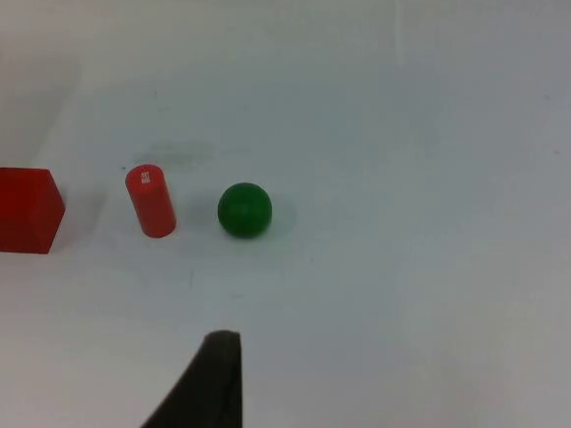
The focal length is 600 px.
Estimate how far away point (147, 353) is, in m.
0.420
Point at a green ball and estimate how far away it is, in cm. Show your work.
Pixel: (245, 209)
Endpoints: (244, 182), (244, 238)
Size in the image = 238 − 182 = 56 px
Real size ≈ 4.3 cm
Distance from the camera = focal length × real size / size in the image = 600 × 4.3 / 56 = 46.1 cm
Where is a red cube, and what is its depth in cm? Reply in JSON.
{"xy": [16, 209], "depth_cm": 44.8}
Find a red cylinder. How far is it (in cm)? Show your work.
Pixel: (151, 200)
Endpoints: (133, 206), (170, 195)
Size in the image = √((170 − 133)² + (206 − 195)²) = 39 px
Real size ≈ 2.9 cm
Distance from the camera = focal length × real size / size in the image = 600 × 2.9 / 39 = 44.6 cm
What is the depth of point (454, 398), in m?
0.391
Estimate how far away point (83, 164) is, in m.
0.543
